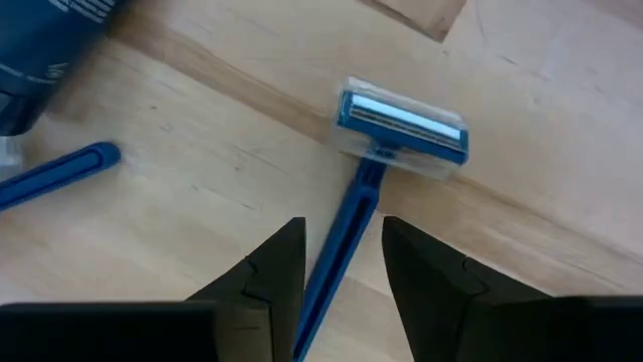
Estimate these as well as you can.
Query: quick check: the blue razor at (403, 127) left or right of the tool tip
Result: Right.
